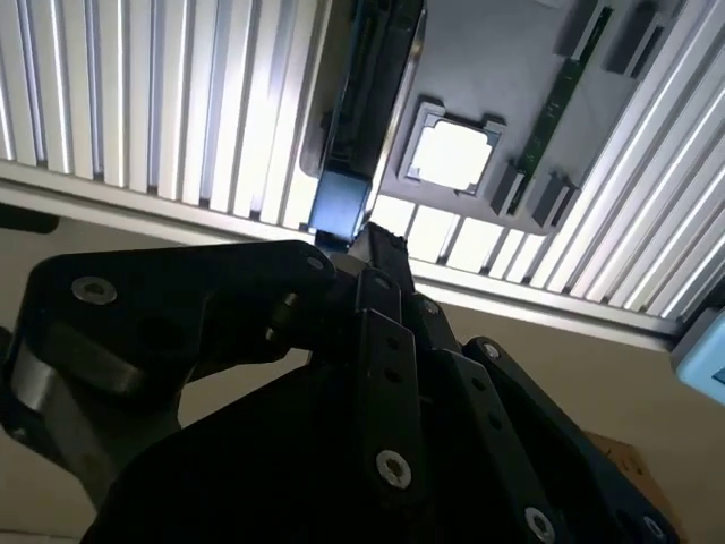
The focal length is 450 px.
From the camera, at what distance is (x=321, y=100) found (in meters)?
0.307

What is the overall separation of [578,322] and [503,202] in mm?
163

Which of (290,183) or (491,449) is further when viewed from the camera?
(290,183)

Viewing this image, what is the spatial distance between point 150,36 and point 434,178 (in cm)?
21.2

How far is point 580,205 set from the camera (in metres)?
0.351

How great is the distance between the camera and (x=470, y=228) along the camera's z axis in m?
0.362

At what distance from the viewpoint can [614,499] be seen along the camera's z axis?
0.269 feet

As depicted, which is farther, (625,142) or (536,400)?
(625,142)

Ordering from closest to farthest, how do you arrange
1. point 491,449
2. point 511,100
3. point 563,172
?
point 491,449 → point 511,100 → point 563,172

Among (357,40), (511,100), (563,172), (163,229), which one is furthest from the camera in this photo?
(163,229)

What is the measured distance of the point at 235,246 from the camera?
104mm

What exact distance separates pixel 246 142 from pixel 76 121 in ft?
0.404

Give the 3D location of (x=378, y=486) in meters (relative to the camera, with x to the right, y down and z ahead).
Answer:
(0.003, 0.030, 0.061)

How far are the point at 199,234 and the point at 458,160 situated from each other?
213 mm

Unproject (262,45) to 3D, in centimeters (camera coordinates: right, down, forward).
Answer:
(-6.4, -14.7, 29.3)

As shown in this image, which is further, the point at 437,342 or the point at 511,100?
the point at 511,100

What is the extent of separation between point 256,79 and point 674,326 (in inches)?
16.61

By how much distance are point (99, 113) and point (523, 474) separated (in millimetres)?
361

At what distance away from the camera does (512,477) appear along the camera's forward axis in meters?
0.072

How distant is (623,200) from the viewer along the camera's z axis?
0.349 meters

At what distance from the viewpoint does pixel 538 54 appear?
11.37 inches

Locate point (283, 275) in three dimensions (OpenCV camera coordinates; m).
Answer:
(-0.017, 0.001, 0.103)

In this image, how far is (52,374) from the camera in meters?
0.065
